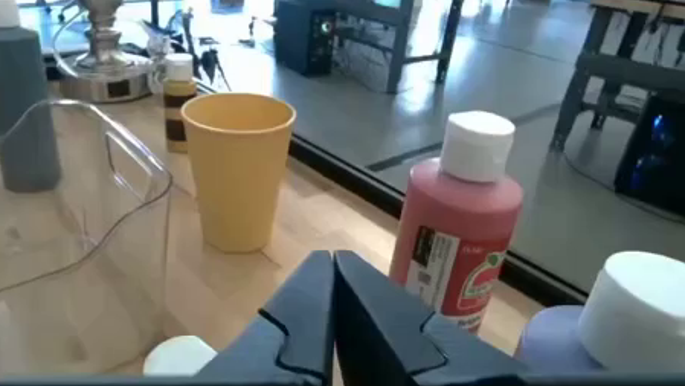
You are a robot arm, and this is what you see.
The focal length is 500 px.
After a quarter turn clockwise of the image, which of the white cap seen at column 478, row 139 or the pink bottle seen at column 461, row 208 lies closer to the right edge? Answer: the white cap
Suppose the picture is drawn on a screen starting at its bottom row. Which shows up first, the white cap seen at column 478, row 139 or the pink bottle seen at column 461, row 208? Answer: the pink bottle
